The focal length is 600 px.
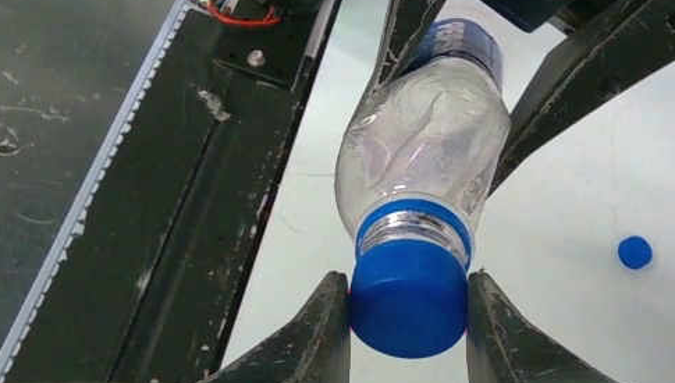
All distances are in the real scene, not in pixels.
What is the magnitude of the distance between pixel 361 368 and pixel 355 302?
1.075 feet

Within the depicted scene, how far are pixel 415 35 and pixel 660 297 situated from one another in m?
0.449

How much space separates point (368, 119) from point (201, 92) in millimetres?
345

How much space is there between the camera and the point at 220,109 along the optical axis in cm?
51.2

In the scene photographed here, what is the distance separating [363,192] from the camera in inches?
7.13

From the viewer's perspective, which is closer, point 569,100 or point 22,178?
point 569,100

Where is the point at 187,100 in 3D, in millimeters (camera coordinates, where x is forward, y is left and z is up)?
(509, 120, 73)

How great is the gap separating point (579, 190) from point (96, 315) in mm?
424

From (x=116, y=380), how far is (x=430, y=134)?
0.324 meters

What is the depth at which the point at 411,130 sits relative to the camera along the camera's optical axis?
7.18 inches

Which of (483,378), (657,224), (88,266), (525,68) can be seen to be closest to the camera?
(483,378)

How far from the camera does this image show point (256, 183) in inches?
19.41

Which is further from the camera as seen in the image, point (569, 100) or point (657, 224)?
point (657, 224)

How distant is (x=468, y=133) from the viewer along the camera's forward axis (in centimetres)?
18.2

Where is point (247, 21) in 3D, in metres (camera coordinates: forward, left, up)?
(0.547, 0.077, 0.149)

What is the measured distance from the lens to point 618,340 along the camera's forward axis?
0.494 metres

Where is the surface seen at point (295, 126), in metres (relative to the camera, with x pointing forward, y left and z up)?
(0.525, 0.034, 0.055)

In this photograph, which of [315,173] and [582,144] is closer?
[315,173]

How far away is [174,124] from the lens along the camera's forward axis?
0.498 metres

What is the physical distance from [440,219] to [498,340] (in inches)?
2.51

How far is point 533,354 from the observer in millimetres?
88

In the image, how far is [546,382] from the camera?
7.7 cm

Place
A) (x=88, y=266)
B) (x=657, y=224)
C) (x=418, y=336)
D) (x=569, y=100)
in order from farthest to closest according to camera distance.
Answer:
1. (x=657, y=224)
2. (x=88, y=266)
3. (x=569, y=100)
4. (x=418, y=336)
